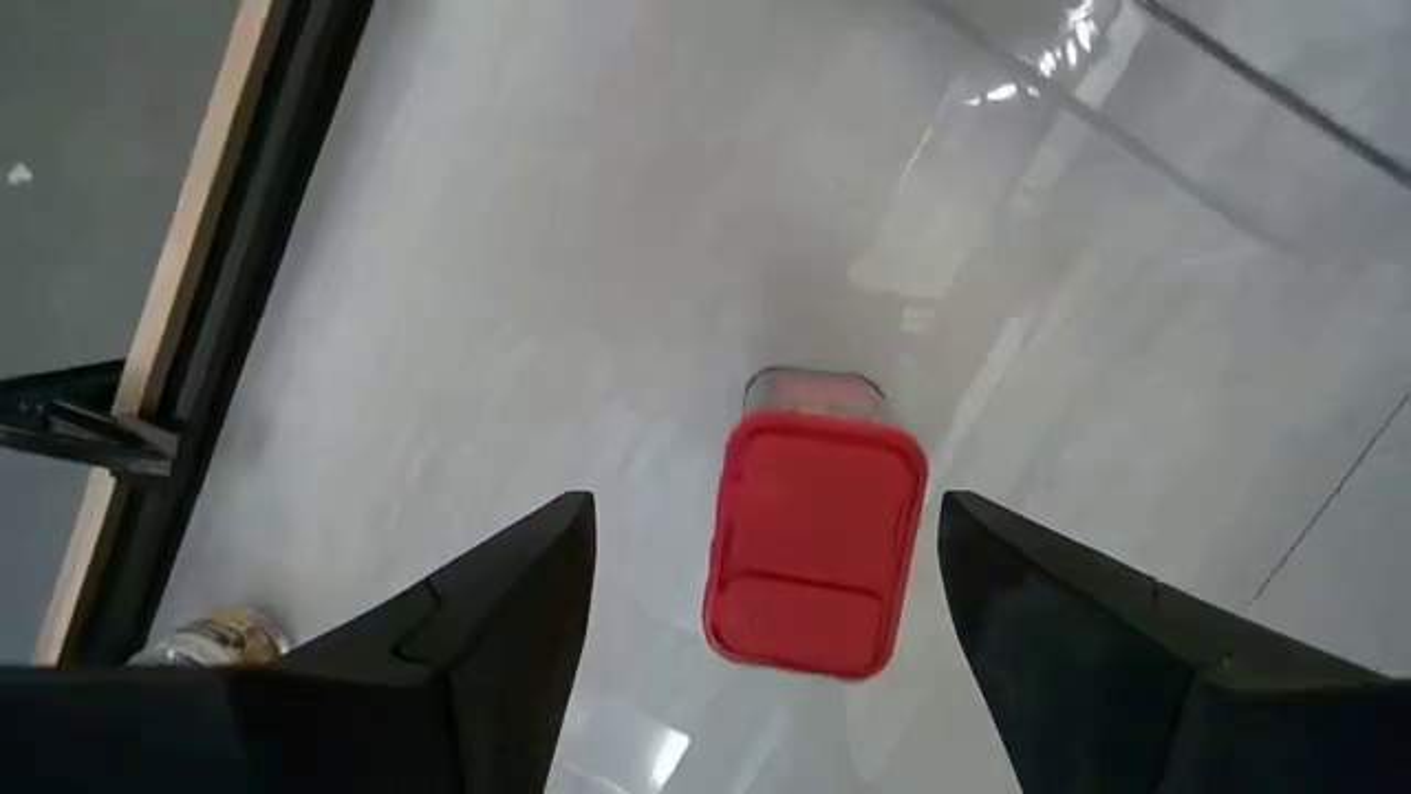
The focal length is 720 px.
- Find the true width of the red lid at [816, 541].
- Roughly 4.6 cm.
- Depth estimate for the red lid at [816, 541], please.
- Approximately 16.7 cm.
